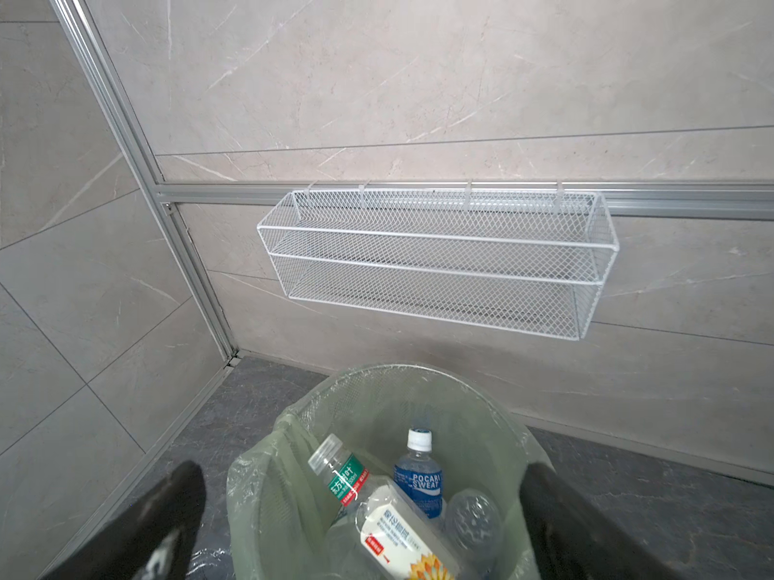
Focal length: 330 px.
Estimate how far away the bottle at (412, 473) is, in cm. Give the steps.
Real size: about 5.9 cm
Opposite edges: (393, 474), (441, 473)
Apparent size = sqrt((441 - 393)^2 + (474 - 473)^2) = 48 px
Depth = focal length * real size / apparent size = 330 * 5.9 / 48 = 40.6 cm
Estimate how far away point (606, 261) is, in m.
0.323
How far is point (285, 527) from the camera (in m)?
0.322
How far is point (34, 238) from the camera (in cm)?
51.7
